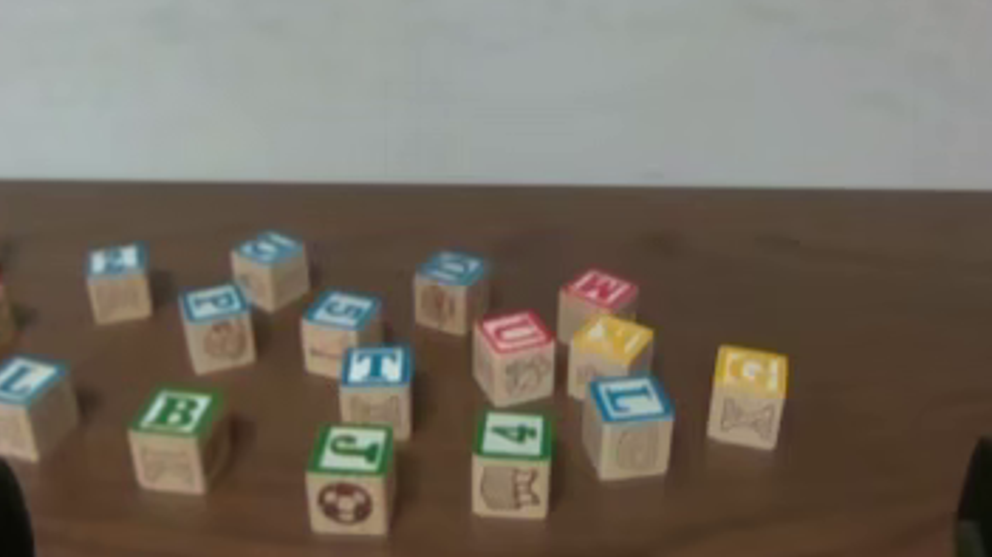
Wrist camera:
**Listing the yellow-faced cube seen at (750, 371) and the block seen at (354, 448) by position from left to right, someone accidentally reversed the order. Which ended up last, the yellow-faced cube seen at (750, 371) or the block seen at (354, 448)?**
The block.

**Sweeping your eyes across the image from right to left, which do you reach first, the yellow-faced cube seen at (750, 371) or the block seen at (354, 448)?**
The yellow-faced cube.

